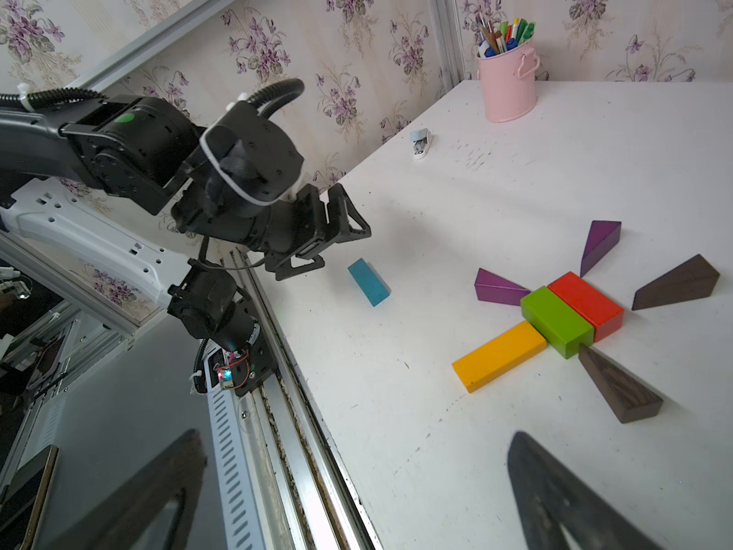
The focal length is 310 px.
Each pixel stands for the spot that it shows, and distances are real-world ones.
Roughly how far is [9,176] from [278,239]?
287mm

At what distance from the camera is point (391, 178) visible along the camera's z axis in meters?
0.653

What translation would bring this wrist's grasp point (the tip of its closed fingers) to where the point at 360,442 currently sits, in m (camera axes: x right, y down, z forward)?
(-0.002, 0.121, 0.242)

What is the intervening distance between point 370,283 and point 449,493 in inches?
10.21

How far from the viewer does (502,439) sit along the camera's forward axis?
0.293 m

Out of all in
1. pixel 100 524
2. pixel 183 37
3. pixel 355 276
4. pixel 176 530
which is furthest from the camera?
pixel 183 37

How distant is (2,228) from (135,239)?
130 mm

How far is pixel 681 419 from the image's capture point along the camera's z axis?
258 mm

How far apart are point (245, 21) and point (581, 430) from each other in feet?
2.537

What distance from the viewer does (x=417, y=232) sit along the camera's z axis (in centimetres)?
51.5

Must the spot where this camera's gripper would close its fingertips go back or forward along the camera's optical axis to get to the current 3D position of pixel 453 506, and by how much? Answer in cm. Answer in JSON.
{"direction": "forward", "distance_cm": 18.0}

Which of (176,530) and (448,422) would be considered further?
(448,422)

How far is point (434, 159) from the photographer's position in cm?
63.4

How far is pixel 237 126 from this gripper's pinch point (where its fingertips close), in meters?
0.210

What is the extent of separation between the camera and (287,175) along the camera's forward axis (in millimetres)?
242

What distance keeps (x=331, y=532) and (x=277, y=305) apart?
32.6 cm

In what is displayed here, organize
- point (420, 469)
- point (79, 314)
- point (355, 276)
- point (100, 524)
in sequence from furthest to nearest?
point (79, 314)
point (355, 276)
point (420, 469)
point (100, 524)

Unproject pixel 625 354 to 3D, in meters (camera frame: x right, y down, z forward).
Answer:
(0.238, 0.069, 0.301)

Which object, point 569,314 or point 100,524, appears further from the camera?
point 569,314

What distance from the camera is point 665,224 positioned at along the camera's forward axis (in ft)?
1.196

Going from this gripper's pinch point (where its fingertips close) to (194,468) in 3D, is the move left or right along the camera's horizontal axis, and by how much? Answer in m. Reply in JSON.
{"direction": "left", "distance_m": 0.046}

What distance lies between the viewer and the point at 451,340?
1.228ft

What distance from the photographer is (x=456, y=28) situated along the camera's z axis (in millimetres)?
771

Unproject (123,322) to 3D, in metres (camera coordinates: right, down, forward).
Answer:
(-0.552, 0.101, 0.665)

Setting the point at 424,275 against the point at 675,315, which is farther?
the point at 424,275

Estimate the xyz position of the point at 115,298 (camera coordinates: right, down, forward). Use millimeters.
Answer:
(-560, 48, 653)

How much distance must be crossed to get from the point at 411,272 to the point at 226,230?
0.270m
